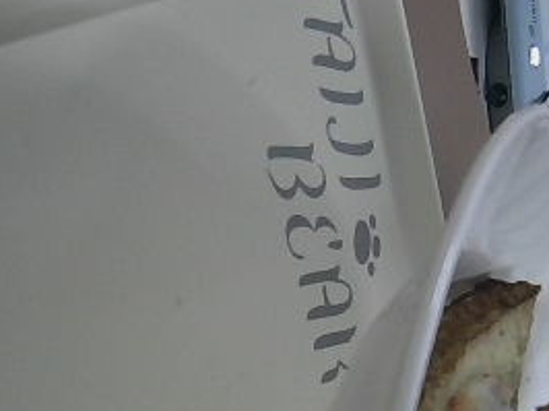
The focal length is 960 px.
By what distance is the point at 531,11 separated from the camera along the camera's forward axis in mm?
716

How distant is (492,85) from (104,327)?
533 mm

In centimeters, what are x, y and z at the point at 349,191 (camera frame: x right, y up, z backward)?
(2.5, 0.5, -31.7)

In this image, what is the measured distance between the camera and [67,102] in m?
0.217

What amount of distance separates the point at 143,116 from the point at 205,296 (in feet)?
0.162

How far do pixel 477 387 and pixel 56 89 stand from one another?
4.42 inches

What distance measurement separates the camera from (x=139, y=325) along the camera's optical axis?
0.230m

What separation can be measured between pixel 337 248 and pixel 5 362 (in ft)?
0.449

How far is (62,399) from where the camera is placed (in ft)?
0.682

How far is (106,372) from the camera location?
0.719 ft

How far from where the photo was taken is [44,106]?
211 mm

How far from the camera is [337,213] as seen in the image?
1.016 feet

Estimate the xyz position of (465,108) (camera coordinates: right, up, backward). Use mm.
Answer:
(78, 39, -400)

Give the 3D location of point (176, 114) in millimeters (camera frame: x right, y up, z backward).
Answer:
(-25, 23, -248)

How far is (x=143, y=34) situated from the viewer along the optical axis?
0.789ft

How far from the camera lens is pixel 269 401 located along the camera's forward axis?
27.1 cm

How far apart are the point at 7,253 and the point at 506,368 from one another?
0.105 metres
